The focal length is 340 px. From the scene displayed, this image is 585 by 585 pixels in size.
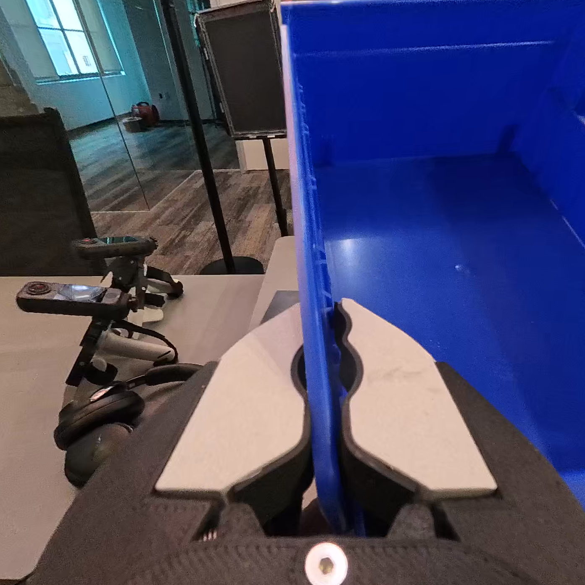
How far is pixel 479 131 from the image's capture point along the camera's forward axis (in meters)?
0.282

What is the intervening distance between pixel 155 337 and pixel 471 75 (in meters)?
0.524

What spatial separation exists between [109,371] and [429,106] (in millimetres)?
501

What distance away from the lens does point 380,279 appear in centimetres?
22.3

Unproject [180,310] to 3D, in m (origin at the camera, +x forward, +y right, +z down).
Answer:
(0.695, -0.216, 0.044)

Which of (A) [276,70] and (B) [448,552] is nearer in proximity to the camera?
(B) [448,552]

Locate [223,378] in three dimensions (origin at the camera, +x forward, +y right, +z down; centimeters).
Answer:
(8.9, -1.7, 2.3)

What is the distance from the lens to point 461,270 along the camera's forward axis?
0.220 meters

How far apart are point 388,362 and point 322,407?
0.023m

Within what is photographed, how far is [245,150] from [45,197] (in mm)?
3551

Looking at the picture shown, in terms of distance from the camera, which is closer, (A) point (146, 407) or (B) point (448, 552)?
(B) point (448, 552)

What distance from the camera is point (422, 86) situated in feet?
0.857

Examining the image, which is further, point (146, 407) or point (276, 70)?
point (276, 70)

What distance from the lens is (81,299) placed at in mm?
477

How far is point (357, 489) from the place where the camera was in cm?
6.7

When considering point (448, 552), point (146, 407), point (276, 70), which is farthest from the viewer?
point (276, 70)

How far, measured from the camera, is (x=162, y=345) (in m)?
0.553

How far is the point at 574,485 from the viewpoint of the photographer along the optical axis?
0.087 meters

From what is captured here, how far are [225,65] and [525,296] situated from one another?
3.901ft

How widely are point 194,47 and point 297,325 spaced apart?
6023 mm

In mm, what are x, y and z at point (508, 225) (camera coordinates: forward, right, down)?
(240, 159, -48)

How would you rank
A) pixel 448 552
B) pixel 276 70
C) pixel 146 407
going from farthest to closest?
pixel 276 70
pixel 146 407
pixel 448 552

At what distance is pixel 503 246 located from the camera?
0.749 feet
